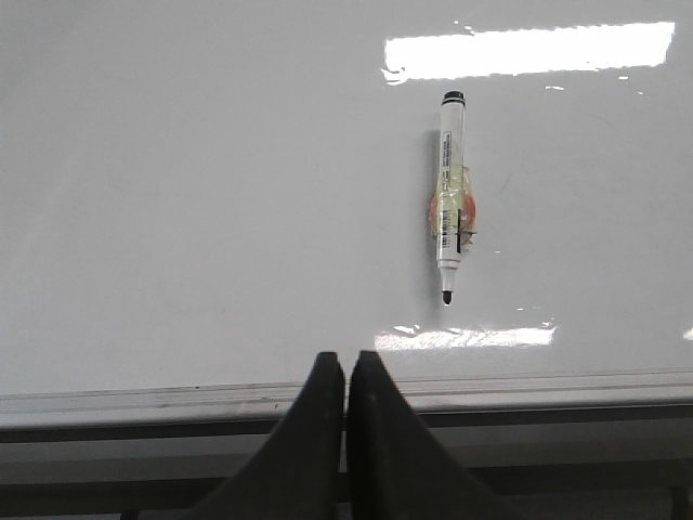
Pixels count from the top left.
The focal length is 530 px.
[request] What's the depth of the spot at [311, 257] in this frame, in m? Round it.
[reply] Looking through the camera, the spot at [311, 257] is about 0.35 m away.
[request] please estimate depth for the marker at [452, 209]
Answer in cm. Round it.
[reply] The z-distance from the camera to the marker at [452, 209] is 33 cm.
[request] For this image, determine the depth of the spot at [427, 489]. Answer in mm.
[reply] The distance between the lens and the spot at [427, 489] is 68 mm.
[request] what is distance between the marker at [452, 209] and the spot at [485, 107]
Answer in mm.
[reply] Between the marker at [452, 209] and the spot at [485, 107], the distance is 92 mm.
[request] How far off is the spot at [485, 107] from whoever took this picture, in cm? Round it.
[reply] The spot at [485, 107] is at a depth of 38 cm.
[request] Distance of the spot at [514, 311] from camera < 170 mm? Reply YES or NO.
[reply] NO.
